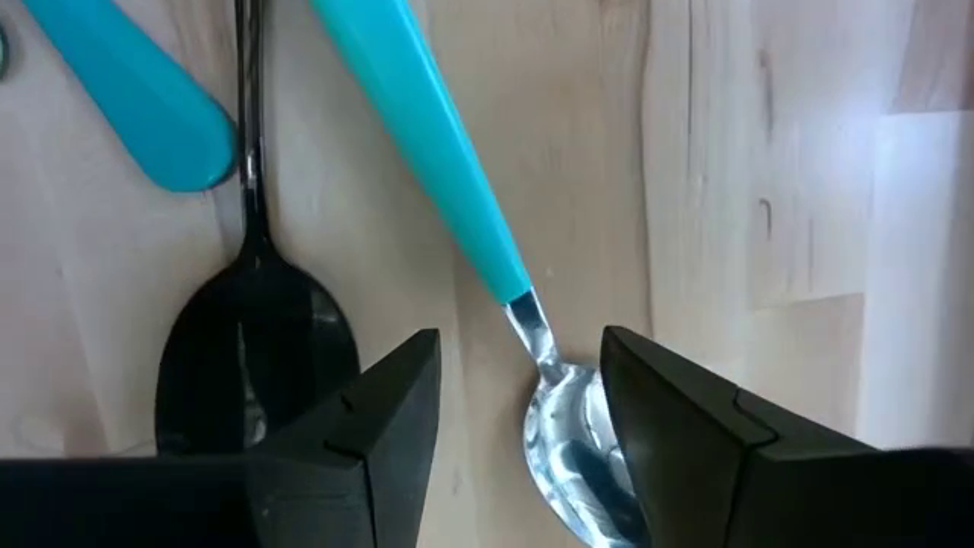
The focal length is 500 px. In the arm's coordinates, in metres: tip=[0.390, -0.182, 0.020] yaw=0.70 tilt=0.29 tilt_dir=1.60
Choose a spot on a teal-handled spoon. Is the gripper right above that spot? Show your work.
Teal-handled spoon: at (455, 181)
Spot straight below the gripper: (506, 328)
Offset right in the image ≈ -0.015 m
Offset up in the image ≈ 0.038 m
Image right, in the arm's axes = (cos(yaw), sin(yaw)) = (cos(0.70), sin(0.70)) = (0.765, 0.644)
Image up, in the arm's axes = (-sin(yaw), cos(yaw)) = (-0.644, 0.765)
Move = offset right * image right + offset up * image up = -0.015 * (0.765, 0.644) + 0.038 * (-0.644, 0.765) = (-0.036, 0.019) m
New position = tip + move = (0.390, -0.182) + (-0.036, 0.019) = (0.354, -0.163) m
Length of the move = sqrt((-0.036)^2 + 0.019^2) = 0.041 m
Lined up (within 0.02 m)? 0.041 >= 0.02, so no
